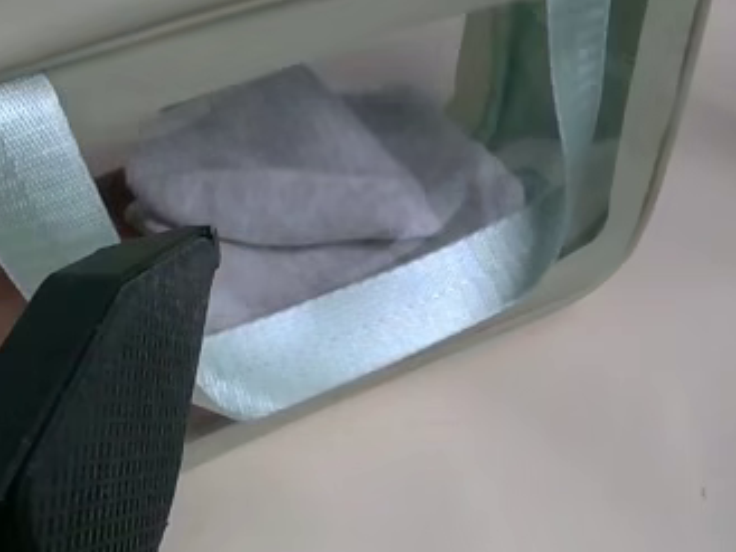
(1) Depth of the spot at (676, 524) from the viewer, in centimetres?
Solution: The spot at (676, 524) sits about 26.9 cm away.
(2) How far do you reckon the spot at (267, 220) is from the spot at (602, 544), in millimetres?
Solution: Around 137 mm, point to point.
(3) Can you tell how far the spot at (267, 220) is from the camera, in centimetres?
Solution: About 25.7 cm from the camera.
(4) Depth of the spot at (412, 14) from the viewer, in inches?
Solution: 7.9 in from the camera.
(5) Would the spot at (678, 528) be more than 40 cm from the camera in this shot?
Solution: No
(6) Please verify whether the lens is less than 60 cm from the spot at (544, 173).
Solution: Yes
